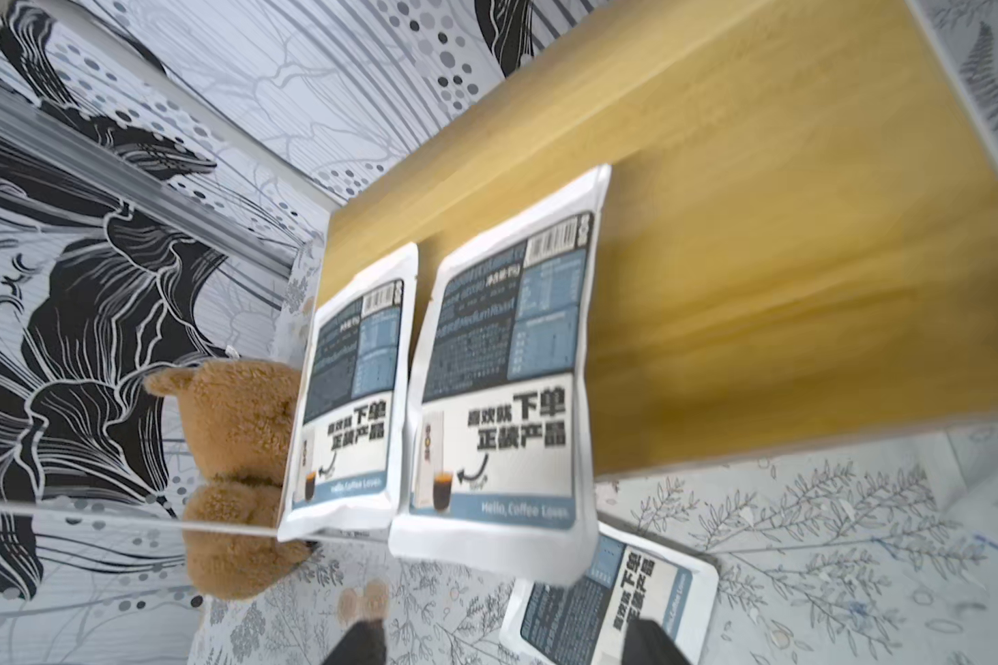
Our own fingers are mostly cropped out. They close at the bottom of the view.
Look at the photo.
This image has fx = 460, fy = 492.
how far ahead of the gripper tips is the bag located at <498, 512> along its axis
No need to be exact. 5cm
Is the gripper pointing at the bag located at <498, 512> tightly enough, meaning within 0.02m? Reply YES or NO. YES
